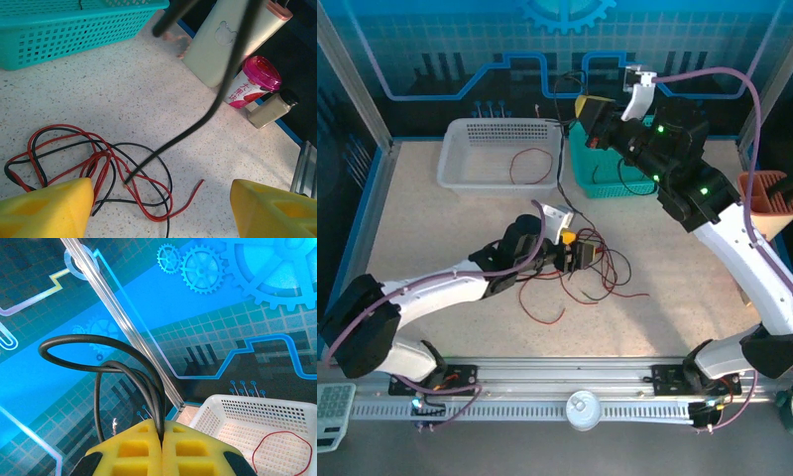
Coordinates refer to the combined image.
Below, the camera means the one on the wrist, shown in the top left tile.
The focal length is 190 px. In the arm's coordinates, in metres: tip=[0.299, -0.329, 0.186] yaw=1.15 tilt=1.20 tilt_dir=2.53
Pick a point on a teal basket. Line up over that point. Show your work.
Teal basket: at (74, 30)
Where the gripper would land: (92, 235)
Error right in the image ≈ -0.096 m
Error up in the image ≈ 0.237 m
Image right, in the arm's axes = (cos(yaw), sin(yaw)) = (cos(1.15), sin(1.15)) = (0.408, 0.913)
Image up, in the arm's axes = (-sin(yaw), cos(yaw)) = (-0.913, 0.408)
Move = error right × image right + error up × image up = -0.096 × (0.408, 0.913) + 0.237 × (-0.913, 0.408) = (-0.256, 0.009) m
Target = tip + move = (0.299, -0.329) + (-0.256, 0.009) = (0.043, -0.320) m
Distance to move = √((-0.256)² + 0.009²) = 0.256 m
Lined up before the move (within 0.02 m)? 0.256 ≥ 0.02, so no
